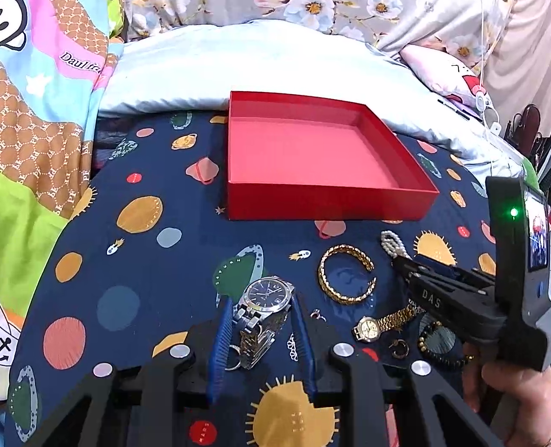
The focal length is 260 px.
Measured from the camera, the surface at (x=178, y=327) is 18 centimeters away.
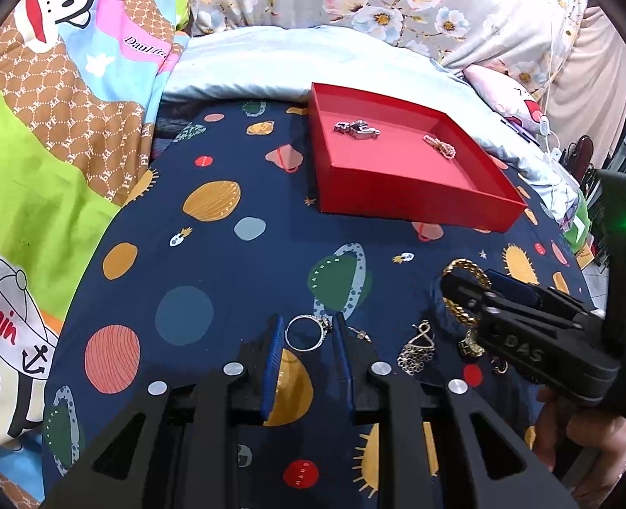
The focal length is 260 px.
Measured from the camera, the surface at (x=302, y=251) is 19 centimeters away.
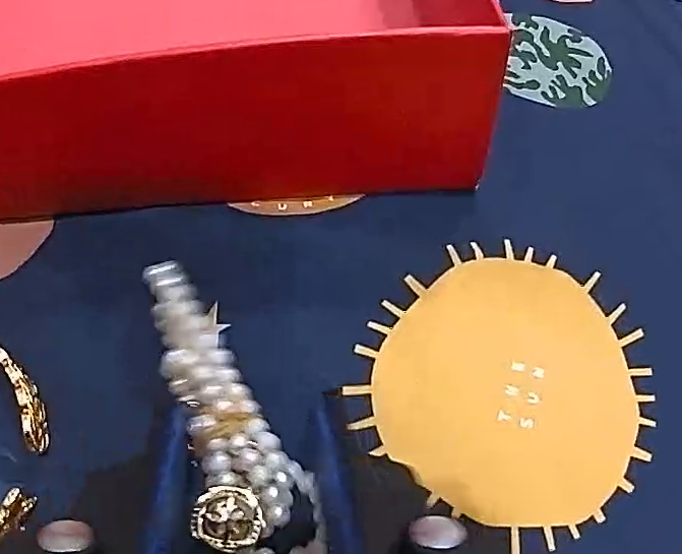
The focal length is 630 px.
Measured from the camera, the surface at (x=277, y=305) is 14 centimeters away.
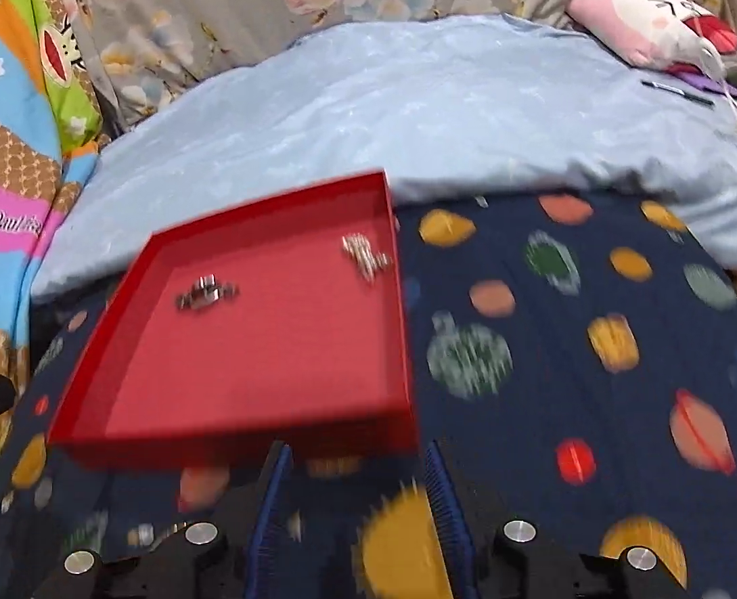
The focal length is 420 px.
Measured from the camera, the surface at (x=569, y=237) is 31 centimeters away.
